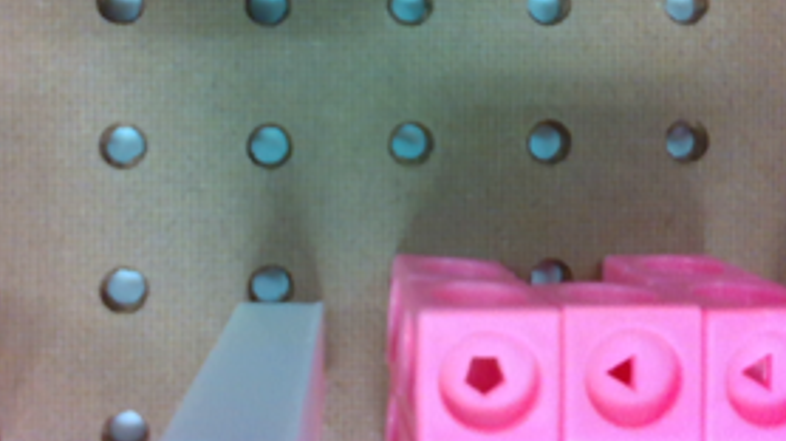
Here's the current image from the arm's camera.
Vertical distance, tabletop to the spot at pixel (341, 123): 0.000 metres
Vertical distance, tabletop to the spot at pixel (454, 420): 0.039 metres
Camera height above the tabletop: 0.155 metres
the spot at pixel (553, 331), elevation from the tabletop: 0.039 metres
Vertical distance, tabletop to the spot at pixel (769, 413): 0.038 metres
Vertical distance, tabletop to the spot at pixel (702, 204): 0.000 metres
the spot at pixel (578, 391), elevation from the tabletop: 0.039 metres
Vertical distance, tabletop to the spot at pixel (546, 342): 0.039 metres
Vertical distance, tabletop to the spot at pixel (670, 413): 0.039 metres
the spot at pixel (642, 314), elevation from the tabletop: 0.039 metres
